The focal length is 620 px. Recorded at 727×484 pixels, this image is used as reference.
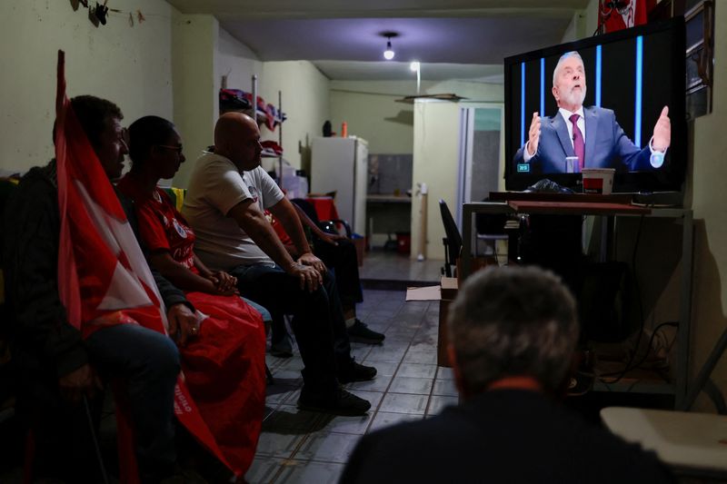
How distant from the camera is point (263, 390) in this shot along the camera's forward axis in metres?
2.00

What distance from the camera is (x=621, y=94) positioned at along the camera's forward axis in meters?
2.49

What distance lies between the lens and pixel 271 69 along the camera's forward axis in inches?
242

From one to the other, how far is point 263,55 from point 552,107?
3.41m

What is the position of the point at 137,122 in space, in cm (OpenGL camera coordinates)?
(-78, 41, -216)

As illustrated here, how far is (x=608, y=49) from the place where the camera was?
2.53 meters

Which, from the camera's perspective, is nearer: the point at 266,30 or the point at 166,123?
the point at 166,123

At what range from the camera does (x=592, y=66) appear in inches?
103

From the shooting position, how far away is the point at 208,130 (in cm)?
440

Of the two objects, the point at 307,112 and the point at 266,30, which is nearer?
the point at 266,30

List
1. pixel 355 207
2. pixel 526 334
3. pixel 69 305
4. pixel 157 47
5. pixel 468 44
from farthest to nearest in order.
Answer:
pixel 355 207 → pixel 468 44 → pixel 157 47 → pixel 69 305 → pixel 526 334

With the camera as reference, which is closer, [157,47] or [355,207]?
[157,47]

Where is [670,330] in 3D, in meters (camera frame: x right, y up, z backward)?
(1.23, -0.35, -2.50)

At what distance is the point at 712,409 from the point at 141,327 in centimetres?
178

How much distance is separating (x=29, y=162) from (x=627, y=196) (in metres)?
2.45

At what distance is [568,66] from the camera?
2746 mm

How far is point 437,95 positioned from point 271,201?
18.2 ft

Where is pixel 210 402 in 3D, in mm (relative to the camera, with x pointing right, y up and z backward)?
(-458, -481, -1867)

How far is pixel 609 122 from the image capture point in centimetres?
255

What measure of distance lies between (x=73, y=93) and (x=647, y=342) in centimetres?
292

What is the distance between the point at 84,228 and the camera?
157 centimetres

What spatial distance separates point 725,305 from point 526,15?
2790mm

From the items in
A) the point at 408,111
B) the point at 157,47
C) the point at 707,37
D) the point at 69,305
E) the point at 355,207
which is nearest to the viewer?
the point at 69,305
